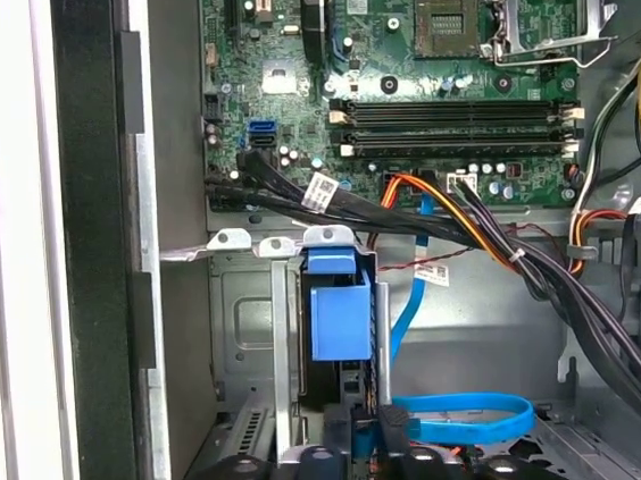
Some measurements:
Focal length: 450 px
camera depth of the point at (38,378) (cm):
32
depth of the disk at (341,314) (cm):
16
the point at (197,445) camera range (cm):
25
